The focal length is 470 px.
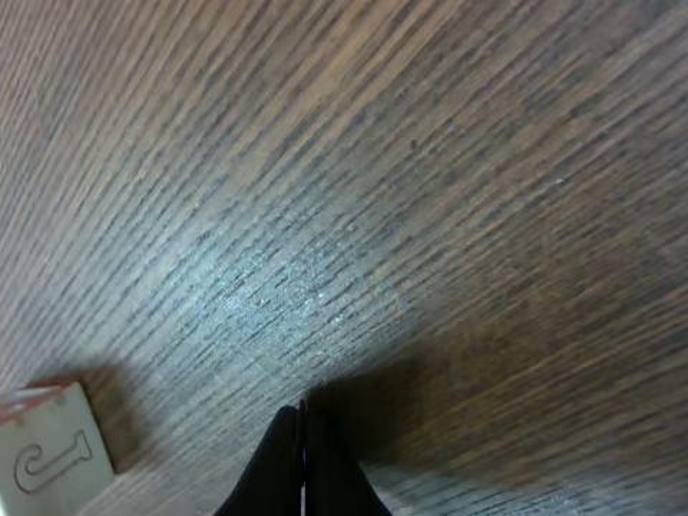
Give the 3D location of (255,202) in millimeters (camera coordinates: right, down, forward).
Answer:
(-18, -11, 91)

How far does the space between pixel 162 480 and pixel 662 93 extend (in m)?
0.135

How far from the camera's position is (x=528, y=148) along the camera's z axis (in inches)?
2.85

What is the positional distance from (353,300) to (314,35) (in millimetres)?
48

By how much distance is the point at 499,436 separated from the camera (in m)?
0.085

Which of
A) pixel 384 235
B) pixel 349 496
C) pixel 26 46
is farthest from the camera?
pixel 26 46

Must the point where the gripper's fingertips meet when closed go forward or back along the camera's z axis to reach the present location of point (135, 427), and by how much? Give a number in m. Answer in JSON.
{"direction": "forward", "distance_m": 0.026}

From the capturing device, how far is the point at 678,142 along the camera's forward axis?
66mm

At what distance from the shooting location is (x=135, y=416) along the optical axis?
11.9 centimetres

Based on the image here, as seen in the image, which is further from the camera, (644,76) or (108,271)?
(108,271)

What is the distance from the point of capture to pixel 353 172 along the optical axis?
0.083 meters

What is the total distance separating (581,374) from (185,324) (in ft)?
0.261

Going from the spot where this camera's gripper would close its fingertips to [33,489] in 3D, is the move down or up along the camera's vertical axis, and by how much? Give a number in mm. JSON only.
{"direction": "down", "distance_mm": 22}

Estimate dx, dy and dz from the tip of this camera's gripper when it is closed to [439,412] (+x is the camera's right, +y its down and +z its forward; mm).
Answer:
(26, -6, -7)

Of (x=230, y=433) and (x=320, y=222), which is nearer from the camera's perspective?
(x=320, y=222)

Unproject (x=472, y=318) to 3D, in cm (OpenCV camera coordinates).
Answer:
(2.2, 1.0, 8.1)

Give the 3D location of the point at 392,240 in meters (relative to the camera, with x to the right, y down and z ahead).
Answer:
(0.008, -0.003, 0.083)

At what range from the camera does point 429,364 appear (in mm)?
86

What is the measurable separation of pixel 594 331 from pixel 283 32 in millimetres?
71

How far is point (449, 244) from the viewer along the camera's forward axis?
80 millimetres

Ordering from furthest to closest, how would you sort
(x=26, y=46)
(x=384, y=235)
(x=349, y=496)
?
(x=26, y=46) → (x=384, y=235) → (x=349, y=496)

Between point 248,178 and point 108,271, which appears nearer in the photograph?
point 248,178

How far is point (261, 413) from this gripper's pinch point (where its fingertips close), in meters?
0.014

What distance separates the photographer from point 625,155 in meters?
0.068

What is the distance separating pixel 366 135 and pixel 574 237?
0.036 metres

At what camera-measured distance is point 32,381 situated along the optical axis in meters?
0.133
